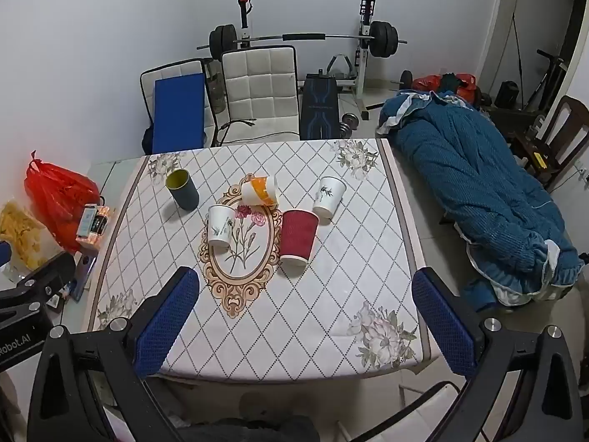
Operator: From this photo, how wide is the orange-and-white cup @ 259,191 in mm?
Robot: 94 mm
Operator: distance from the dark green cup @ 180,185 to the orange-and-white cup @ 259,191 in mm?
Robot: 228 mm
